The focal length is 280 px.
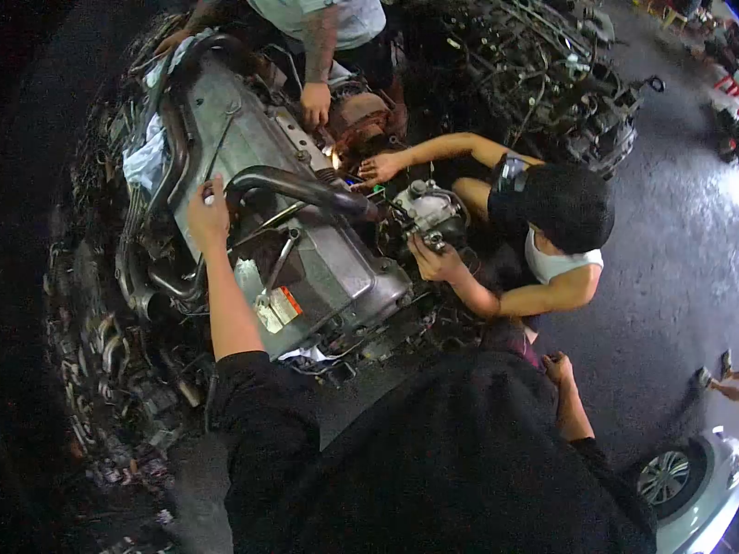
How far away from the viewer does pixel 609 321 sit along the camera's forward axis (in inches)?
43.87

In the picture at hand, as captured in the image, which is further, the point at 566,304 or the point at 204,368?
the point at 204,368

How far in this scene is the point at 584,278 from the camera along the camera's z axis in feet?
1.865

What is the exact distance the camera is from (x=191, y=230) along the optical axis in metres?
0.498

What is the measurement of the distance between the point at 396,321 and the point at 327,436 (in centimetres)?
70.7

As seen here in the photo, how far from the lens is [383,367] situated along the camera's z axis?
1030 mm

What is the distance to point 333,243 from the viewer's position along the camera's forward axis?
51.9 cm

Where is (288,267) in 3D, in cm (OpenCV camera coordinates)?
(-15.0, -1.9, 51.0)

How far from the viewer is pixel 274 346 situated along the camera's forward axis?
0.551 m

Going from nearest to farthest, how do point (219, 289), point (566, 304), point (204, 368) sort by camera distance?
point (219, 289) → point (566, 304) → point (204, 368)

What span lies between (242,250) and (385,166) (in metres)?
0.456

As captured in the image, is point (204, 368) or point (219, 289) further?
point (204, 368)

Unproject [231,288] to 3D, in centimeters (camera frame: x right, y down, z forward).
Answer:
(-22.9, 1.6, 43.0)

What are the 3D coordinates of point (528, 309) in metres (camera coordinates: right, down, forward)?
(0.431, 0.087, 0.686)

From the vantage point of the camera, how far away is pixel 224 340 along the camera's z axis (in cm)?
38.9

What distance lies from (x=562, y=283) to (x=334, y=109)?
0.837 metres

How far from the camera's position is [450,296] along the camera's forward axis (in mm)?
893

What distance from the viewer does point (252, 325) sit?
42.2 centimetres

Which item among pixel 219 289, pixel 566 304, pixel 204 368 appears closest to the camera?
pixel 219 289

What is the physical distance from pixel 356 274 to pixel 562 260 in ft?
1.694

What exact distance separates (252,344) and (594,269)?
0.766 m

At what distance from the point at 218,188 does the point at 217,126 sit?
22.5 centimetres
